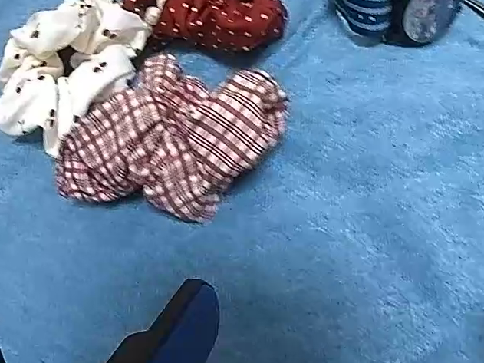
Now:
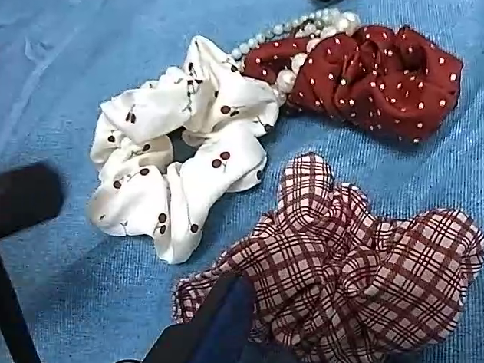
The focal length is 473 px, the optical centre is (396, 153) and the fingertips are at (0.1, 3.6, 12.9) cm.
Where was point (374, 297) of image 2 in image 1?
[199, 121]
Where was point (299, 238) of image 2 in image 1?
[151, 95]
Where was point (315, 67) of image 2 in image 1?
[175, 0]
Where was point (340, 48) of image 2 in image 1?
out of view
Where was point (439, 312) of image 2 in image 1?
[246, 135]
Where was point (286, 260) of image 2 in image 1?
[139, 103]
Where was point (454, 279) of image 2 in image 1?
[255, 110]
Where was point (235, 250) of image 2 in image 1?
[104, 106]
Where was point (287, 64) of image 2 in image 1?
[154, 2]
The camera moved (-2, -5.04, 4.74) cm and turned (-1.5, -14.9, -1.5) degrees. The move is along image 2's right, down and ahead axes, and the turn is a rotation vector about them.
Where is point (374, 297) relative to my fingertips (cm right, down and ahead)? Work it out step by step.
Same point in image 1: (199, 121)
Lens distortion: noticeable, but triangulation still works here
Without the rotation = (199, 121) rotated by (1.5, 14.9, 1.5) degrees = (333, 108)
Shift in y = 108 - 297 = -189 px
Pixels from centre = 108 - 153 = -45 px
Depth = (focal length * move down - pixels from centre * move ahead) / shift = (473 * (-5.04) - (-45) * 4.74) / (-189) = (-2383.92 - (-213.3)) / (-189) = -2170.62 / (-189) = 11.5 cm
Right of the camera = (x - centre x) * depth / focal length = (374 - 396) * 11.5 / 473 = -0.5 cm
Down from the camera = (y - centre y) * depth / focal length = (297 - 153) * 11.5 / 473 = 3.5 cm
Offset = (right, down, depth) - fingertips = (-0.5, 3.5, 11.5) - (0.1, 3.6, 12.9) = (-0.6, -0.1, -1.4) cm
Between the fingers? yes
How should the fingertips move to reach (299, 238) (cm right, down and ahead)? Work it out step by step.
Same point in image 1: (151, 95)
Lens distortion: noticeable, but triangulation still works here
Without the rotation = (151, 95) rotated by (1.5, 14.9, 1.5) degrees = (292, 84)
Shift in y = 84 - 238 = -154 px
Pixels from centre = 84 - 153 = -69 px
Depth = (focal length * move down - pixels from centre * move ahead) / shift = (473 * (-5.04) - (-69) * 4.74) / (-154) = (-2383.92 - (-327.06)) / (-154) = -2056.86 / (-154) = 13.4 cm
Right of the camera = (x - centre x) * depth / focal length = (299 - 396) * 13.4 / 473 = -2.7 cm
Down from the camera = (y - centre y) * depth / focal length = (238 - 153) * 13.4 / 473 = 2.4 cm
Offset = (right, down, depth) - fingertips = (-2.7, 2.4, 13.4) - (0.1, 3.6, 12.9) = (-2.8, -1.2, 0.5) cm
Between the fingers? maybe
